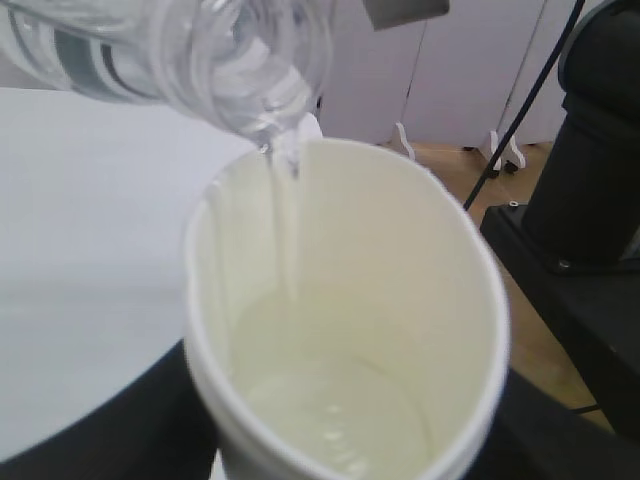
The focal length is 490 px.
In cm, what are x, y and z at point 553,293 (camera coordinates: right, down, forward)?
(15.4, 4.6, 32.8)

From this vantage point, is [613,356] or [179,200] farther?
[179,200]

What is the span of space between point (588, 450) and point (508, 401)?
0.01 m

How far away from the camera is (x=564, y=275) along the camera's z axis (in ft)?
1.11

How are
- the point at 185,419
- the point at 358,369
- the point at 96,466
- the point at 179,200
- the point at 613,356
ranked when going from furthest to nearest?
1. the point at 179,200
2. the point at 613,356
3. the point at 358,369
4. the point at 185,419
5. the point at 96,466

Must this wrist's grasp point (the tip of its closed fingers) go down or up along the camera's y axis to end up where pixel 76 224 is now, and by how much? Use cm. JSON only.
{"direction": "up", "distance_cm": 3.1}

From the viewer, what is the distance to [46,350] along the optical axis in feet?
0.82

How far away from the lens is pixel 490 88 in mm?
2018

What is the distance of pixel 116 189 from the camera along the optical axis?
371 millimetres

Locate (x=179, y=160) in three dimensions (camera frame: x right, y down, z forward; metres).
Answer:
(-0.119, -0.053, 0.416)

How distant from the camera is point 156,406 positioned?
0.263 ft

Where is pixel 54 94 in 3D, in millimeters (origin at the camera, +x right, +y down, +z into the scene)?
(-259, -126, 483)

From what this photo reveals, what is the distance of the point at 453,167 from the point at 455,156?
0.11 m

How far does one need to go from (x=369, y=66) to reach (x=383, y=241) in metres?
1.80

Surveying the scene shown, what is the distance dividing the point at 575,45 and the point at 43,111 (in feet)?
1.44

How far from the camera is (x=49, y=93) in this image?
0.48 m

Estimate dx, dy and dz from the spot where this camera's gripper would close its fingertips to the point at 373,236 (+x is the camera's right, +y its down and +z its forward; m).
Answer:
(0.011, -0.029, 0.000)

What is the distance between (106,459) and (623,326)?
0.32 meters

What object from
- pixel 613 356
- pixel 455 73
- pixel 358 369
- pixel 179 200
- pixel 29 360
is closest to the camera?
pixel 358 369

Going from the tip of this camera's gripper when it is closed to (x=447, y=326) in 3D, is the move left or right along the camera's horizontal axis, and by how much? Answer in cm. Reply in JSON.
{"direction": "right", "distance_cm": 2.5}

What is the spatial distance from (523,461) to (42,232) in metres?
0.33

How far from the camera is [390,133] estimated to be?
6.675 ft

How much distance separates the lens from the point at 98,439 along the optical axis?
7.1cm

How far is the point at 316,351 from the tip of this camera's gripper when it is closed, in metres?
0.02

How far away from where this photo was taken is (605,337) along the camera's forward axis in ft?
0.97

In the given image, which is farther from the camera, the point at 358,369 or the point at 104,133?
the point at 104,133

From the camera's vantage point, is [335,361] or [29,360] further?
[29,360]
